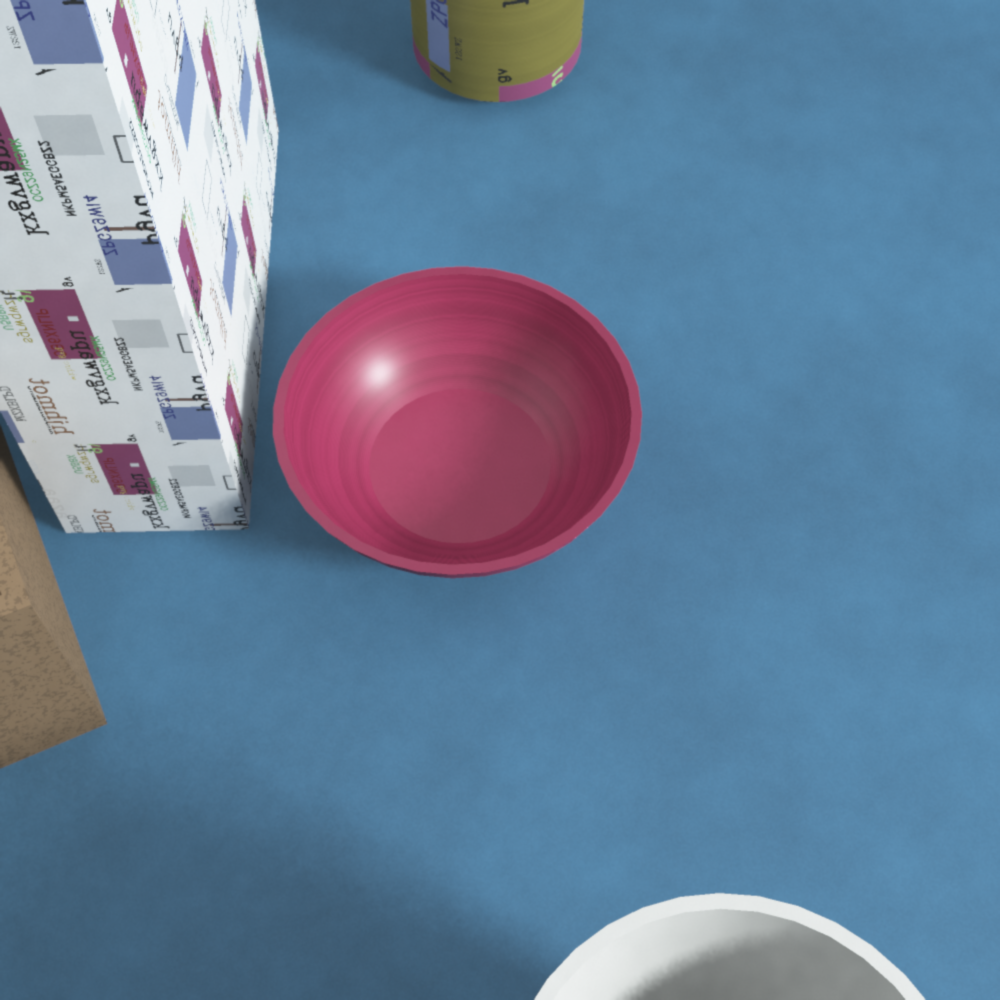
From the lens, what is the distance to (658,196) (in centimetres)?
49.3

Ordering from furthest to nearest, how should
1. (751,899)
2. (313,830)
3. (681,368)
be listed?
(681,368) → (313,830) → (751,899)

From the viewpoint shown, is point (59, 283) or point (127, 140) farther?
point (59, 283)

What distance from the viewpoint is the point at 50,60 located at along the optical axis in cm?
26.9

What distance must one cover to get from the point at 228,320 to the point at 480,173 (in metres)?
0.137

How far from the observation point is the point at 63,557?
0.422 meters

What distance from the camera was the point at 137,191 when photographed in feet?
0.984

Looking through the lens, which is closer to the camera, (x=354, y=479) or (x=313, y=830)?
(x=313, y=830)

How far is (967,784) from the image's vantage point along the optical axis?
38.7 centimetres

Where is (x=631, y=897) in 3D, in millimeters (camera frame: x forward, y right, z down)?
(372, 34, 103)

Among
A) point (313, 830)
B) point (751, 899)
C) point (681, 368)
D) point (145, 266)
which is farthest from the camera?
point (681, 368)

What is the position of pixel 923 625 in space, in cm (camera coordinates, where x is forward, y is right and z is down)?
(41.1, 12.2, 3.6)

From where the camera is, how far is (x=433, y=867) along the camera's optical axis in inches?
14.80

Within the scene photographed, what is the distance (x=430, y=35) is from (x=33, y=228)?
0.739ft

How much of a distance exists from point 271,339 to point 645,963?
246mm

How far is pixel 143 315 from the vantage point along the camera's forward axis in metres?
0.336

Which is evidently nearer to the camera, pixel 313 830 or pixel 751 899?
pixel 751 899

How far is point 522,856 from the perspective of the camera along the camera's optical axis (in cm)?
37.7

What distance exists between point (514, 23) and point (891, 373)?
17.0 centimetres

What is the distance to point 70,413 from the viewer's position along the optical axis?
14.60 inches

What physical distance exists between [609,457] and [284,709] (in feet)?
0.384

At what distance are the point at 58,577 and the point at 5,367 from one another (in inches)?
3.41

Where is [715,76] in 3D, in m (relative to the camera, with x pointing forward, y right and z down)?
(0.522, 0.079, -0.155)
